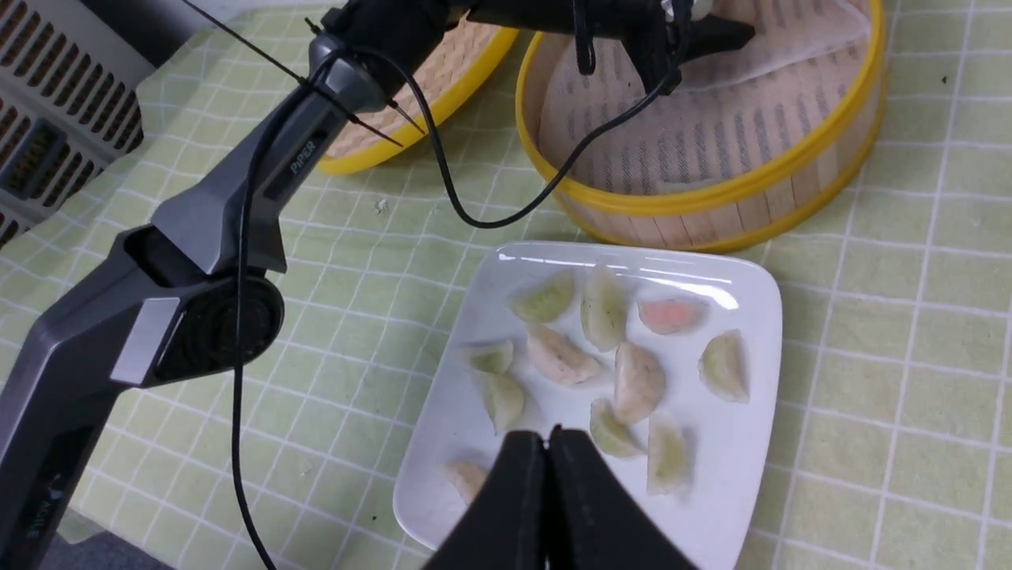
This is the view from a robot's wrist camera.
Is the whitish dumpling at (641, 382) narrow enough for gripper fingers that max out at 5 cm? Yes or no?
yes
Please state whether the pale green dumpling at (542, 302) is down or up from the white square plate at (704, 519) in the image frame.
up
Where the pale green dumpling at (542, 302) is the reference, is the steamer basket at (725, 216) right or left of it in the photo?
right
